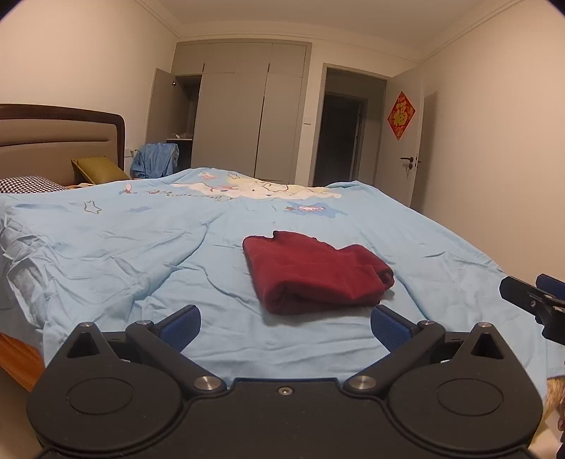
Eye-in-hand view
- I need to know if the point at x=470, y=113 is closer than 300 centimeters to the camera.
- Yes.
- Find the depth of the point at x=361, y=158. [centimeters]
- 407.4 centimeters.
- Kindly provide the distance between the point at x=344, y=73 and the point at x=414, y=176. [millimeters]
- 1738 millimeters.
